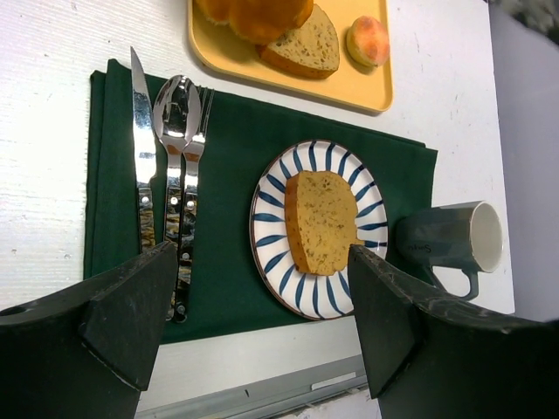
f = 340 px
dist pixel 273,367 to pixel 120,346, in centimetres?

29.9 cm

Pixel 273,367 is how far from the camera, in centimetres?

36.3 cm

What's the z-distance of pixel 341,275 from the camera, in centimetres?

39.7 cm

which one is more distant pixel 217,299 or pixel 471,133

pixel 471,133

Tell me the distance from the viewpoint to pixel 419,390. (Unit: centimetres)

7.8 cm

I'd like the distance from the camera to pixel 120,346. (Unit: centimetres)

9.5 cm

